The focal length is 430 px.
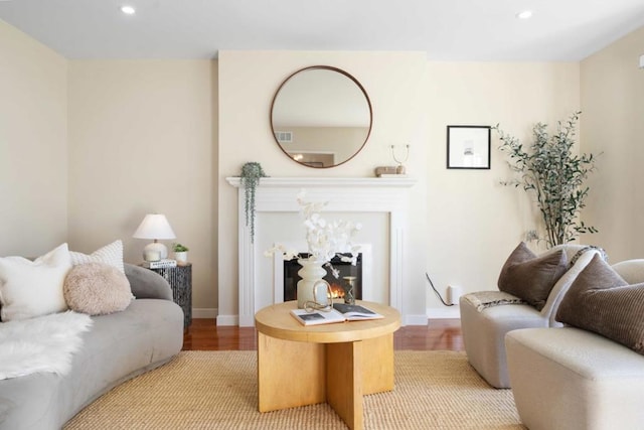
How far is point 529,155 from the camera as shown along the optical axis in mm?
4312

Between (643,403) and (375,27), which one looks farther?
(375,27)

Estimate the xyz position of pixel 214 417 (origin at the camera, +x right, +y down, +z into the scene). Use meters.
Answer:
(-0.55, 1.03, 2.21)

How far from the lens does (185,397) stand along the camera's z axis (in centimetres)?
245

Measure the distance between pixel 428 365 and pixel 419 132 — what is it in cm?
215

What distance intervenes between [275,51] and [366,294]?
2421mm

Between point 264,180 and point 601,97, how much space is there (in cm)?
319

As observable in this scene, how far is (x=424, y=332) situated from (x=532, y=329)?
5.68 feet

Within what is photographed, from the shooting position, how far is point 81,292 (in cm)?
252

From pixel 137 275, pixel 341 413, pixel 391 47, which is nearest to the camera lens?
pixel 341 413

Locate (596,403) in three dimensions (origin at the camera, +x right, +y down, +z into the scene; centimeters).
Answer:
(102, 70, 162)

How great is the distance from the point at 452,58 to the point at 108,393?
3.99 meters

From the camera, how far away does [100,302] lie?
2.55 m

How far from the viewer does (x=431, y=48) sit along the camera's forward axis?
401cm

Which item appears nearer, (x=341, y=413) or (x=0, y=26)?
(x=341, y=413)

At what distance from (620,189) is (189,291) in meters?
3.89

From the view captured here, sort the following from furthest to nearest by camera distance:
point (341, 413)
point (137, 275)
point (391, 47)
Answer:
point (391, 47), point (137, 275), point (341, 413)

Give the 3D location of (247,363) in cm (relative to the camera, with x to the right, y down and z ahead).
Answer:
(-52, 102, 300)

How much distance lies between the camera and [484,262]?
434 cm

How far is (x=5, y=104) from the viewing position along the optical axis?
3508mm

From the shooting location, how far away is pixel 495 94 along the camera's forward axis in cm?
434

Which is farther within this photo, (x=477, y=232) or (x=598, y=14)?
(x=477, y=232)

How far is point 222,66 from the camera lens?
4051 millimetres
